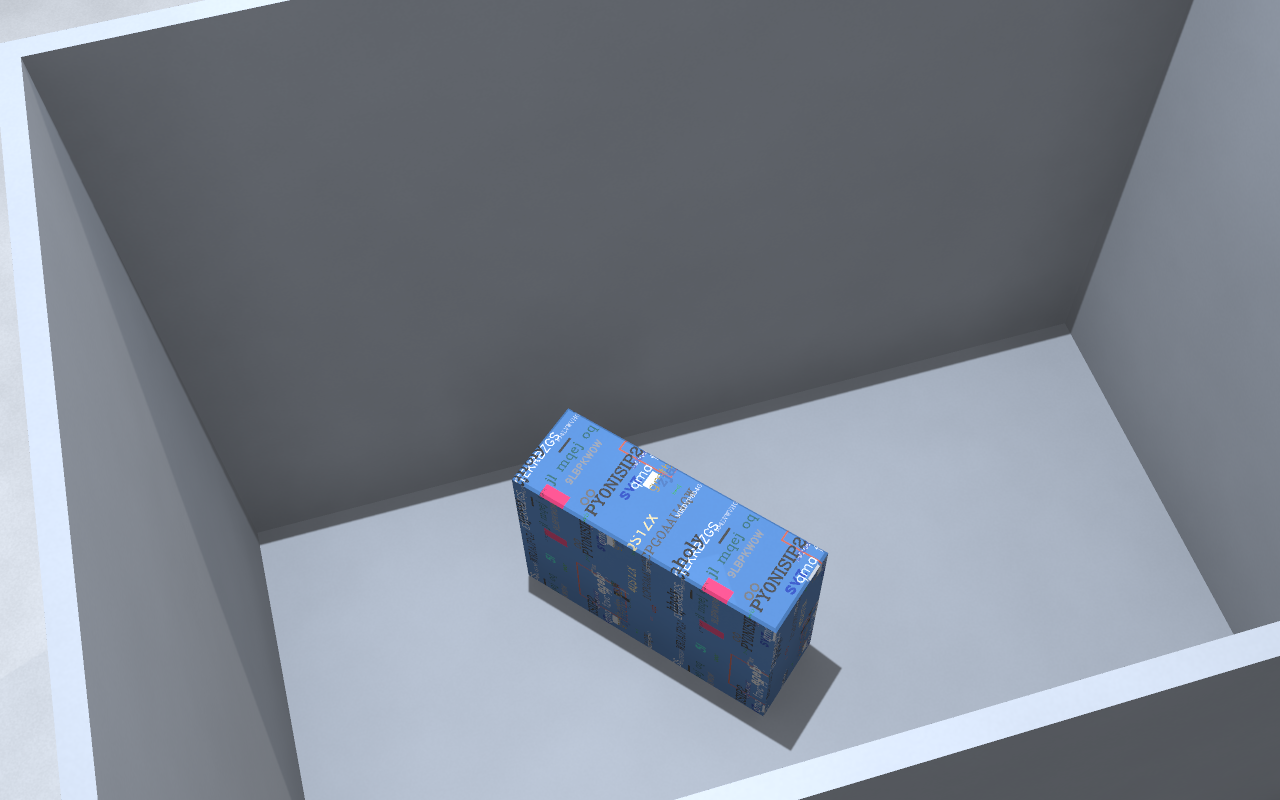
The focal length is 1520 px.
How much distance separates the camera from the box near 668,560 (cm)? Along the camera's viewing axis, the box near 668,560 is 42.1 centimeters out.
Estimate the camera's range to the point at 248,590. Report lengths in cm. Looking through the camera, the point at 248,590 is about 44.7 centimeters away.
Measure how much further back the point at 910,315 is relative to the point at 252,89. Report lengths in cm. How much farther the point at 910,315 is than the point at 252,89 from the camera: 16.3 centimeters.
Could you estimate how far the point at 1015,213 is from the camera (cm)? The distance from the camera to the point at 1015,213 is 47.3 centimeters.
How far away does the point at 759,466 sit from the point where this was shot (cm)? The distance from the camera to the point at 759,466 is 51.1 centimeters.
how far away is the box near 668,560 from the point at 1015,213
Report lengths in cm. The estimated distance from the box near 668,560 to the point at 1015,213 is 15.9 centimeters.
